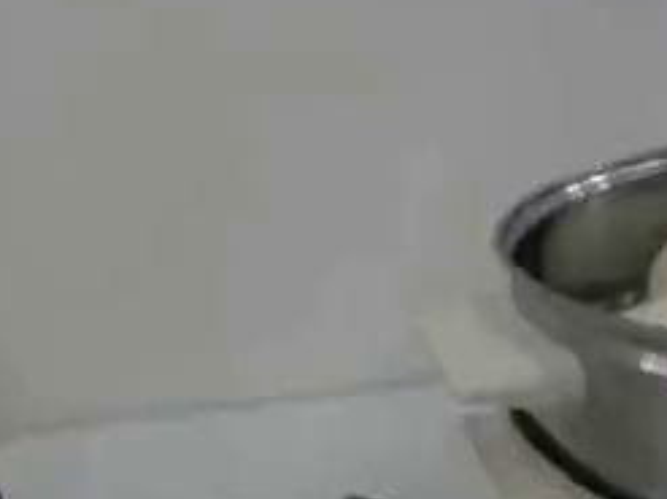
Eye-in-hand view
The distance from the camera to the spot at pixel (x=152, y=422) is 76.8 centimeters.
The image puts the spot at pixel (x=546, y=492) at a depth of 37.8 centimeters.
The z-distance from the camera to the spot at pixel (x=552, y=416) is 37.2 centimeters.
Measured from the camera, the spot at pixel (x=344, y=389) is 78.0 centimeters away.
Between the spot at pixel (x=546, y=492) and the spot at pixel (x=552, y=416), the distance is 3.2 centimeters.
